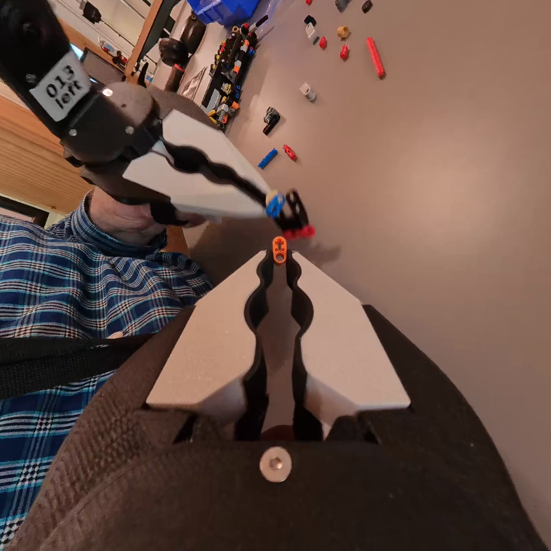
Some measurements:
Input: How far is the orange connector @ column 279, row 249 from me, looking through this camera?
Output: around 0.147 m
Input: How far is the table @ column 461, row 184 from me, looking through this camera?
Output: around 0.127 m
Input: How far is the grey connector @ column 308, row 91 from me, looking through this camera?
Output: around 0.237 m
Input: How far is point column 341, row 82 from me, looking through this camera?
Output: around 0.220 m
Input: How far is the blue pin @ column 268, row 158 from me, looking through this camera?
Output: around 0.263 m
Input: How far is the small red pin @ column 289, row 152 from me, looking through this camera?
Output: around 0.235 m
